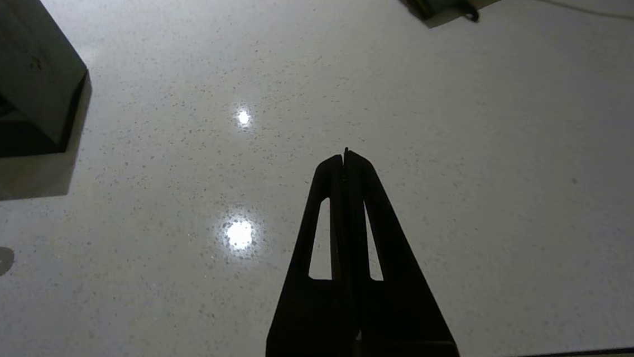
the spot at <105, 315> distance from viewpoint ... 11.6 in
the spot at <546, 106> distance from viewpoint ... 15.0 in
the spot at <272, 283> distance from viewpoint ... 12.0 in
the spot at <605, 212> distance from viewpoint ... 13.2 in
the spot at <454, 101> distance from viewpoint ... 15.2 in
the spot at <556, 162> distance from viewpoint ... 13.9 in
